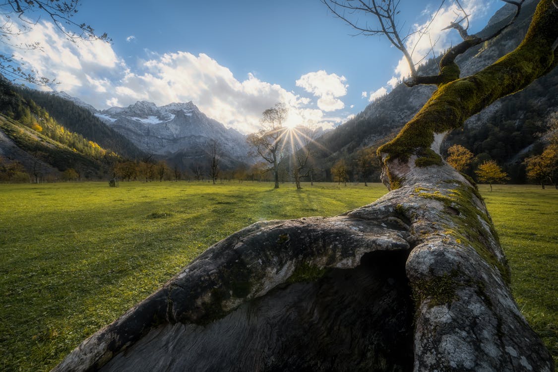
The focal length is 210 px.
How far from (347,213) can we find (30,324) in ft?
22.4

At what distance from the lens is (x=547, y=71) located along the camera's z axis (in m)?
5.66

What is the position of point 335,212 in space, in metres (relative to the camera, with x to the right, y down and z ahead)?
(4.43, 2.08, 16.23)

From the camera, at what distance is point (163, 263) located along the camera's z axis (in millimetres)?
7215

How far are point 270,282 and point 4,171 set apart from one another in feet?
366

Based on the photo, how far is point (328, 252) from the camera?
93.9 inches

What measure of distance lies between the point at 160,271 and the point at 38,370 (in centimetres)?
339

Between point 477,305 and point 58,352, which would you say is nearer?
point 477,305

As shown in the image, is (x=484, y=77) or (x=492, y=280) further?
(x=484, y=77)

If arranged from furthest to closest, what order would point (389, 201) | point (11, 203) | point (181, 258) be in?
point (11, 203)
point (181, 258)
point (389, 201)

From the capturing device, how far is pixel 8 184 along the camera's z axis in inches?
2047

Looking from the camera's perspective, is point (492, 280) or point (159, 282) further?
point (159, 282)

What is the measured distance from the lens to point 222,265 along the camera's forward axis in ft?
7.22

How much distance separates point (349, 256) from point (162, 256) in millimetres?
7811

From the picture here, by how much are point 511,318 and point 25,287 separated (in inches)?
388

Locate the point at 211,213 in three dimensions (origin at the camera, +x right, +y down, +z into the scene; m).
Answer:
(-5.13, 2.08, 15.62)

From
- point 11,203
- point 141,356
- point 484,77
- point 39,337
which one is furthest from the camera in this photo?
point 11,203

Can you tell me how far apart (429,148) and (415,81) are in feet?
10.5

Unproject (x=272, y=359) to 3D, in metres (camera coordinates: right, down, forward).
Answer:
(-0.08, 1.94, 2.31)

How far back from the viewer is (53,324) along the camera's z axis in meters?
4.35

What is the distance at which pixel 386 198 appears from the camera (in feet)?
11.5

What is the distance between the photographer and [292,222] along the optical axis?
2715 mm

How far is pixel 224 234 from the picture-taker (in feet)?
34.4
